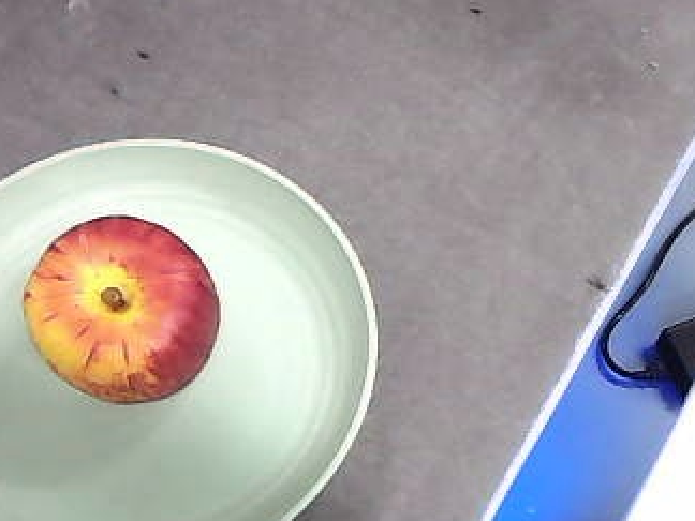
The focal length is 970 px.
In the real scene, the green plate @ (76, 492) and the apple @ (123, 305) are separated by 0.086 meters, point to point.
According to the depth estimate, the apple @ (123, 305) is 0.361 meters from the camera.
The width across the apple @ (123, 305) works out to 0.070 meters.
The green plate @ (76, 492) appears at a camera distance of 0.397 meters.
